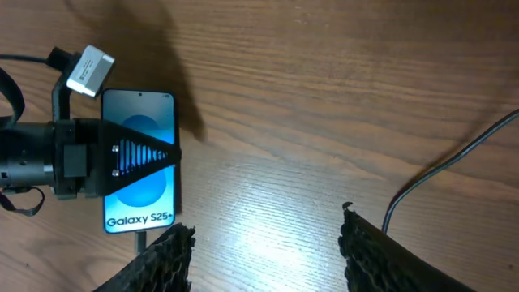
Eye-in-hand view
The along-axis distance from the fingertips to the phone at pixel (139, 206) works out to 151 millimetres.
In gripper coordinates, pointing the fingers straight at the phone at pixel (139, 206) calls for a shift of 124 millimetres left and 102 millimetres down.
